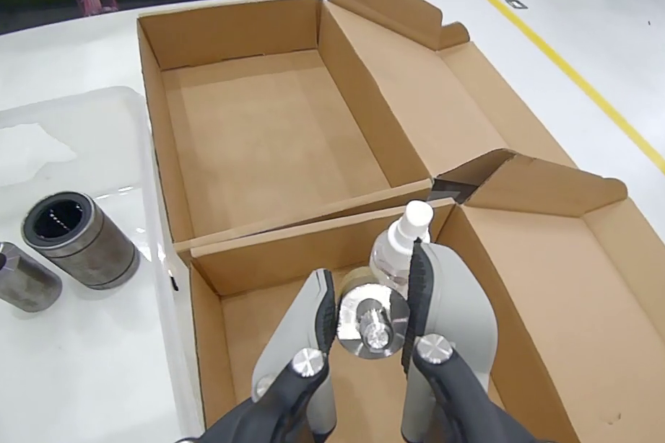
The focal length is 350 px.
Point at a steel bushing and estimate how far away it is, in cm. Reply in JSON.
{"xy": [15, 277], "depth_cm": 24.2}
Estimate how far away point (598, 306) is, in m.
0.32
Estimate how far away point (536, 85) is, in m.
1.64
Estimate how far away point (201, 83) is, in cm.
41.5
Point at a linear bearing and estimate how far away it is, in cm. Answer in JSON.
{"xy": [82, 240], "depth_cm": 24.0}
